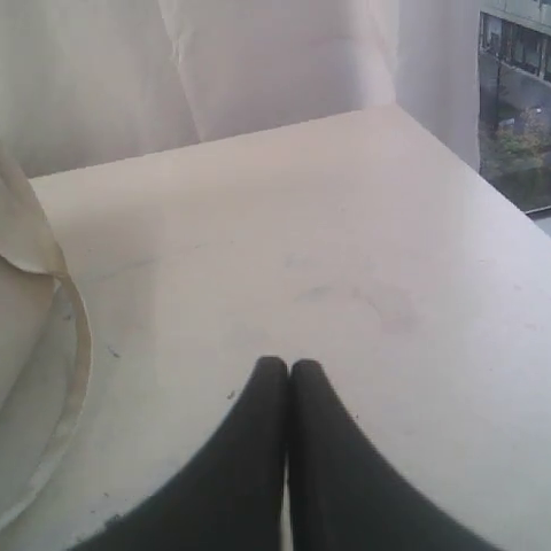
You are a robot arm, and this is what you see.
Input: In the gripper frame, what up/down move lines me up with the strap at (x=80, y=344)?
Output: Down: 5.5 inches
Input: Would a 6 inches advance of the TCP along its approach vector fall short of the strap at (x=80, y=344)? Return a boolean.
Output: True
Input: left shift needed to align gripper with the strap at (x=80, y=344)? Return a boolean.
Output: True
